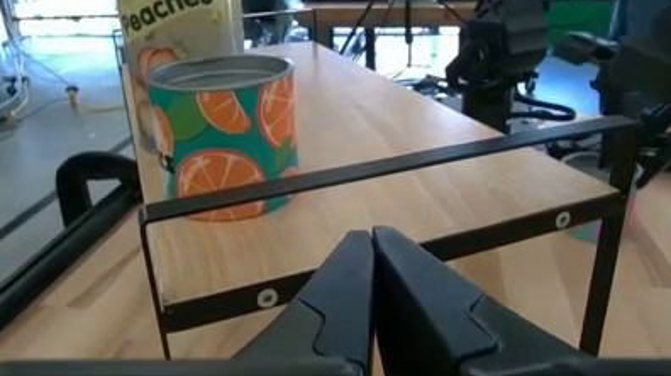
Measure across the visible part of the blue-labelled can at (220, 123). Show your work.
Real size ≈ 5.8 cm
Endpoints: (157, 132), (295, 113)
Size in the image = √((295 - 157)² + (132 - 113)²) = 139 px
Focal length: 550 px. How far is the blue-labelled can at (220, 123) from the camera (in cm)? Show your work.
Depth = focal length × real size / size in the image = 550 × 5.8 / 139 = 22.9 cm
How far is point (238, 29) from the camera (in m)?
0.296
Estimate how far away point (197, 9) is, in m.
0.278
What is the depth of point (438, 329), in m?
0.066
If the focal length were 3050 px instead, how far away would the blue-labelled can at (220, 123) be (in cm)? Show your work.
Depth = focal length × real size / size in the image = 3050 × 5.8 / 139 = 127.3 cm
